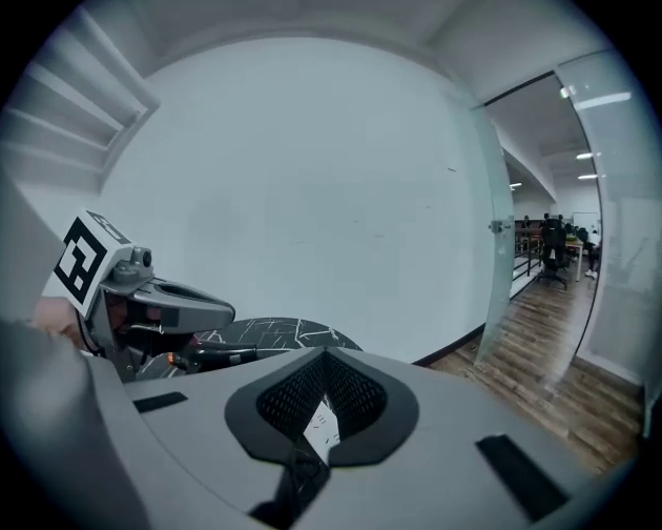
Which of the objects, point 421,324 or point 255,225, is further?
point 421,324

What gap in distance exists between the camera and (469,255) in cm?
91.6

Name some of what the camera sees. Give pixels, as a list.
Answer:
- strip (319,425)

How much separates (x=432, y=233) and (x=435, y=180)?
327 mm

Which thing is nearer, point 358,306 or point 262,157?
point 262,157

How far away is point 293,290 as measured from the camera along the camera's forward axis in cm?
67.0

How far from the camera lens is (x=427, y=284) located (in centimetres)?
84.9

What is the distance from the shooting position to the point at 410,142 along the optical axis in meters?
0.711

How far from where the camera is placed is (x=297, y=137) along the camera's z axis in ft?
1.925

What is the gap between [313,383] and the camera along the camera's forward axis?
0.275 ft

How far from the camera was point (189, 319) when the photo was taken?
0.347ft

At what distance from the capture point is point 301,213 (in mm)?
637

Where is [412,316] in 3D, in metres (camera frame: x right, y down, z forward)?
(0.486, 0.303, 0.858)

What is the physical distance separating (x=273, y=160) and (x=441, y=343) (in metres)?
1.556

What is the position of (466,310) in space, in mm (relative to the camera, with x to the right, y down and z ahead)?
(1068, 357, 1001)

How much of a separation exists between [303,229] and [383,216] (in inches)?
15.19

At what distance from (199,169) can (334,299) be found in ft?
2.765

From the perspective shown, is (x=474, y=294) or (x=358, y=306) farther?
(x=474, y=294)
